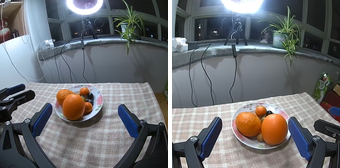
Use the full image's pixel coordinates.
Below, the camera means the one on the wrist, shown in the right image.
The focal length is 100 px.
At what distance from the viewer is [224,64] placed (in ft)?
1.600

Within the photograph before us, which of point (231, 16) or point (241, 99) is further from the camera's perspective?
point (231, 16)

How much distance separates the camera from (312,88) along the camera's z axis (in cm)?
81.5

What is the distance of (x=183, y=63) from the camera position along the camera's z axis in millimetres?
394

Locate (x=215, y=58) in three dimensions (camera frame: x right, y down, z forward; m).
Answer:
(-0.198, -0.126, 0.456)

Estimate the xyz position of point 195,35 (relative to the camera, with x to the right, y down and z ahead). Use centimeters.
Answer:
(-73.7, -61.1, 95.9)

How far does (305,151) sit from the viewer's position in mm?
61

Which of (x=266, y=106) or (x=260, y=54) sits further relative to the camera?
(x=260, y=54)

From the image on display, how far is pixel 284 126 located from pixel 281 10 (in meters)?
1.481

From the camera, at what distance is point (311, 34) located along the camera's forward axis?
1418 mm

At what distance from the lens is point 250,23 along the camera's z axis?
1.086 metres

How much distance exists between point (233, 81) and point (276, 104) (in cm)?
27.1

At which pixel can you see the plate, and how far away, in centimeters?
(240, 137), 22.8 centimeters

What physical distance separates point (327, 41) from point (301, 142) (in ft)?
7.286

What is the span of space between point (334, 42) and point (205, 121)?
89.45 inches

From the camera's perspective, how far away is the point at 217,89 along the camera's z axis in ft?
1.753

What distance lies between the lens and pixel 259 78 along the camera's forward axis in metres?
0.591

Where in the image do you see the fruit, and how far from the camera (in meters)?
(274, 128), 0.200 meters
